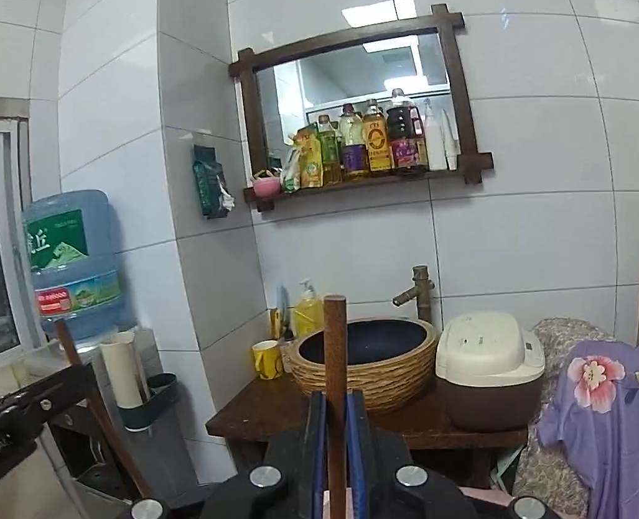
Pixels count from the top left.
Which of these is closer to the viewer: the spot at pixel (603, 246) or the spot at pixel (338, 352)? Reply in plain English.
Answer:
I'd say the spot at pixel (338, 352).
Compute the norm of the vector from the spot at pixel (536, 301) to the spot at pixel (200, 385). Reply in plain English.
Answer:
About 1.031 m, straight-line.
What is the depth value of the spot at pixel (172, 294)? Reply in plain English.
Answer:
About 0.966 m.
